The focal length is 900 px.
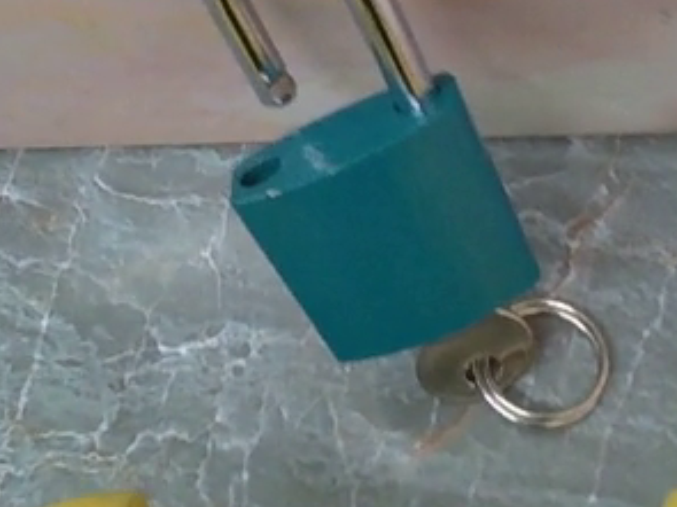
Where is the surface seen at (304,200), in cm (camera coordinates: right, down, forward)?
(-0.3, -0.5, 8.6)

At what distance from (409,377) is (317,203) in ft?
0.12

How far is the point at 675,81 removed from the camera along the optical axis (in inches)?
4.17

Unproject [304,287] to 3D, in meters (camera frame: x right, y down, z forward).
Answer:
(-0.003, 0.003, 0.093)

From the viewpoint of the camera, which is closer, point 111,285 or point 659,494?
point 659,494

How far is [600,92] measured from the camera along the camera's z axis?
110 mm

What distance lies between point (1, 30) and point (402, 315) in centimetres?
6.2

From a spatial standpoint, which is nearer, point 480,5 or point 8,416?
point 480,5

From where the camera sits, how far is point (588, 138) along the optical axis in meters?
0.12

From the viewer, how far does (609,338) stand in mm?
108

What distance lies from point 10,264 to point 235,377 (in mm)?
41

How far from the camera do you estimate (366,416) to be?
112mm

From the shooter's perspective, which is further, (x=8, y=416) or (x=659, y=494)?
(x=8, y=416)

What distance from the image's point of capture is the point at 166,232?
0.13 meters

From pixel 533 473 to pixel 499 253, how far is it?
1.13 inches

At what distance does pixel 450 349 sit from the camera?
112 millimetres

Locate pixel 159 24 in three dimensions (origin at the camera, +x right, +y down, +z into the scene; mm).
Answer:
(-21, -27, 107)

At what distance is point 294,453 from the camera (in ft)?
0.37

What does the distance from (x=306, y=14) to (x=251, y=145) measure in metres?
0.03

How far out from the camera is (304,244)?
0.09 m

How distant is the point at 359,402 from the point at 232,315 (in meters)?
0.02
